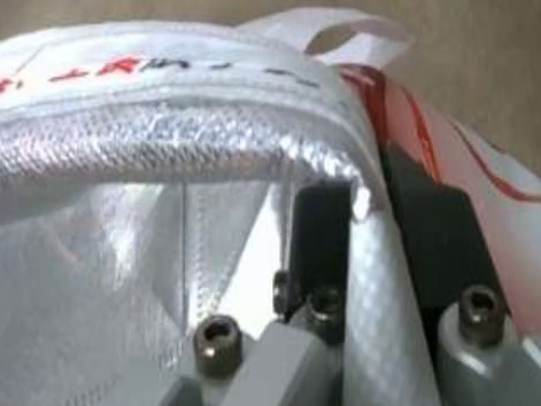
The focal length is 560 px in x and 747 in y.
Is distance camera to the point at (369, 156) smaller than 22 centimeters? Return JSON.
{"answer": true}

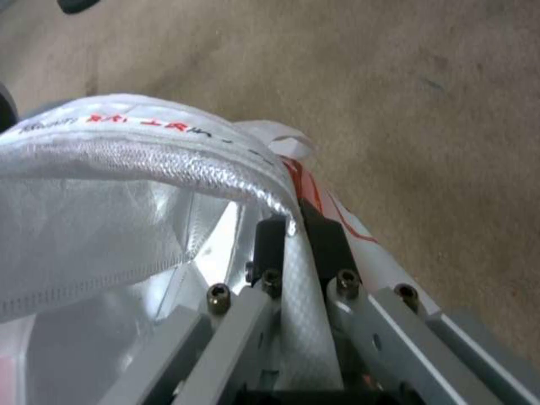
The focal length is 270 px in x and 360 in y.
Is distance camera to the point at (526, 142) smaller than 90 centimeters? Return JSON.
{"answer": true}

